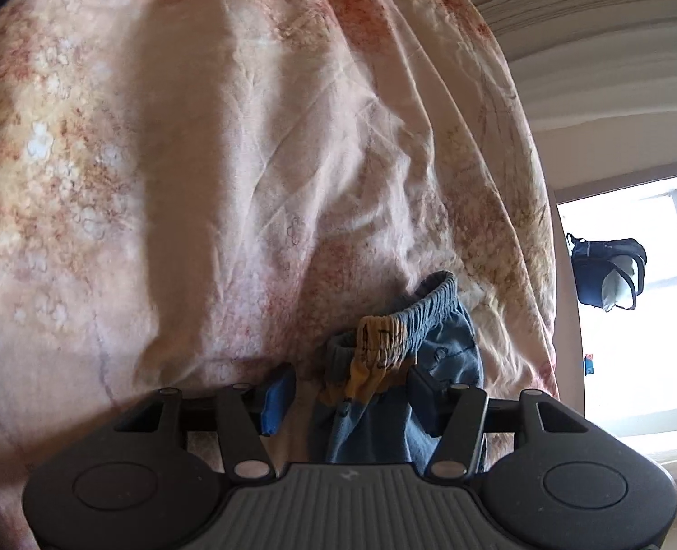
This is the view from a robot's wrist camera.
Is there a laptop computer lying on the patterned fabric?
No, there is no laptop computer on the patterned fabric.
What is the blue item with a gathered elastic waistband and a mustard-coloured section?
A piece of clothing
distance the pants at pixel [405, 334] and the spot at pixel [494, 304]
18 centimeters
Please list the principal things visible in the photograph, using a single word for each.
Gripper, bedspread, garment, bag, window, wall
